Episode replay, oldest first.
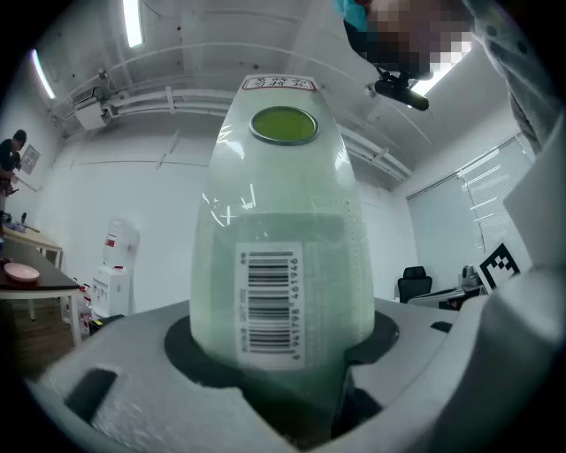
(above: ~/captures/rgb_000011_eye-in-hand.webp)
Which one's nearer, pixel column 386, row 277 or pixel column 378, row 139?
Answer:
pixel column 386, row 277
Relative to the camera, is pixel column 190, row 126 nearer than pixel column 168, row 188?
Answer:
Nope.
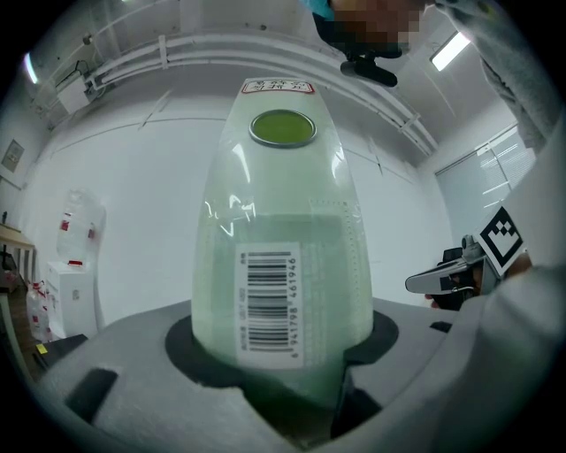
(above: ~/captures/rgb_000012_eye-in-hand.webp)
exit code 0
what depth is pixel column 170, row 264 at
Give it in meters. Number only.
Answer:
0.57
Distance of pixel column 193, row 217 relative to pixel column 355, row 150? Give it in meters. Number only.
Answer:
1.62
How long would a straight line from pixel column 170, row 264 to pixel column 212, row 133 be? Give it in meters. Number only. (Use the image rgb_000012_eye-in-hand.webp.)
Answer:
0.98
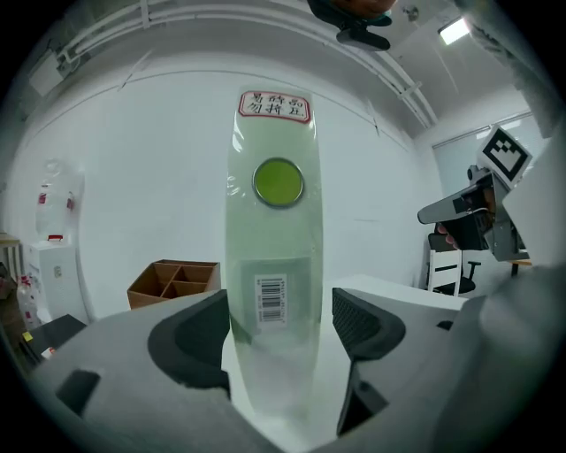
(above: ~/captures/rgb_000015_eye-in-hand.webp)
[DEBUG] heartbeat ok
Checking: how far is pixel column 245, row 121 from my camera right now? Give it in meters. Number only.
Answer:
0.07
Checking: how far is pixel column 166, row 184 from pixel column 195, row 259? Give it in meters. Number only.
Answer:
0.39
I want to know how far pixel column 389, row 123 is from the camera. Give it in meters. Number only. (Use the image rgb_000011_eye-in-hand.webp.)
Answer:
1.89
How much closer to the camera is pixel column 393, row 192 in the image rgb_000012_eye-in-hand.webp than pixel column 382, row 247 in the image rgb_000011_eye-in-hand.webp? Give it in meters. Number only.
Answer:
0.57
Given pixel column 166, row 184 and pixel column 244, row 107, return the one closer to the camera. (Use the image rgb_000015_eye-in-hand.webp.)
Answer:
pixel column 244, row 107
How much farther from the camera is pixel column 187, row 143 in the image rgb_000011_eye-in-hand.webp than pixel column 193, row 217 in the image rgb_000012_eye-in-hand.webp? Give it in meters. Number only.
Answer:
0.73
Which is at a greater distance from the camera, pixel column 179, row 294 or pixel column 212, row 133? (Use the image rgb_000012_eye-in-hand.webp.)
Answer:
pixel column 212, row 133
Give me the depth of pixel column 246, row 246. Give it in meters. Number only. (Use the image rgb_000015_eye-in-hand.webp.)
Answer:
0.07
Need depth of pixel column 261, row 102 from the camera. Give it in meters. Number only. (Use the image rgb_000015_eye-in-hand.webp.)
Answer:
0.07
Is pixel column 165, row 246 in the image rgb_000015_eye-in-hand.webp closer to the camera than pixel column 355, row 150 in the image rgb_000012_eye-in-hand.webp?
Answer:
Yep.
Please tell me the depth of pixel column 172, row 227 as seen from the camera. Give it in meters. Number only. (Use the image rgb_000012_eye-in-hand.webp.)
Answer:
0.62
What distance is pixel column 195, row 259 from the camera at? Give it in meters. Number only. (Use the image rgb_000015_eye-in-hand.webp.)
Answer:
0.55
